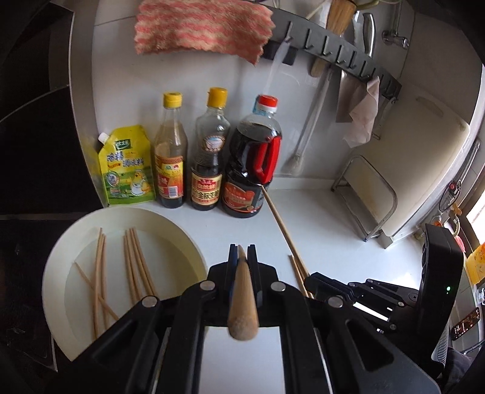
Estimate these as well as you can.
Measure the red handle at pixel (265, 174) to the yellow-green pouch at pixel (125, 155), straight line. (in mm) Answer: Around 298 millimeters, point to point.
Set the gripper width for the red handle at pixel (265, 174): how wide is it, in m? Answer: Something like 0.040 meters.
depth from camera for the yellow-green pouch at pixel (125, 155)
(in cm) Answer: About 33.3 centimeters.
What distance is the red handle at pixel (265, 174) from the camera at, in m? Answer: Close to 0.345 meters.
